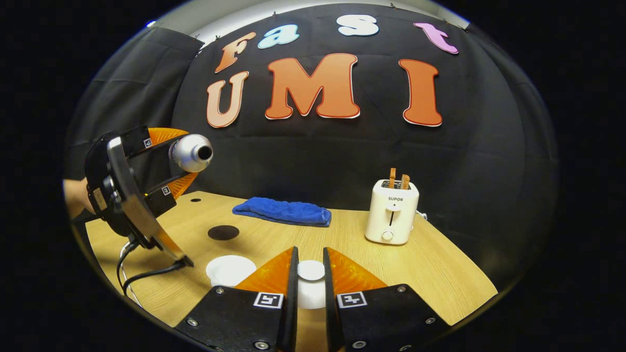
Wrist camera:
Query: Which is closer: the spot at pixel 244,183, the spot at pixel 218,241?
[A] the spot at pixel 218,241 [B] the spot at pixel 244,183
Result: [A] the spot at pixel 218,241
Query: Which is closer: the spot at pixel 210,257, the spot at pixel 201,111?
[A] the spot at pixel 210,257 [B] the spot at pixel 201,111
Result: [A] the spot at pixel 210,257
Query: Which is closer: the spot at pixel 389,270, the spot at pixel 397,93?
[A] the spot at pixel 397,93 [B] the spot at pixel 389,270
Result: [B] the spot at pixel 389,270
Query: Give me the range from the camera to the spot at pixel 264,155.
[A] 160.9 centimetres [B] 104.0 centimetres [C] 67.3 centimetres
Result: [C] 67.3 centimetres
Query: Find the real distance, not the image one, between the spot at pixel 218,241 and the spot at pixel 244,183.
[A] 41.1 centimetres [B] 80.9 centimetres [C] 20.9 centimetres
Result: [A] 41.1 centimetres
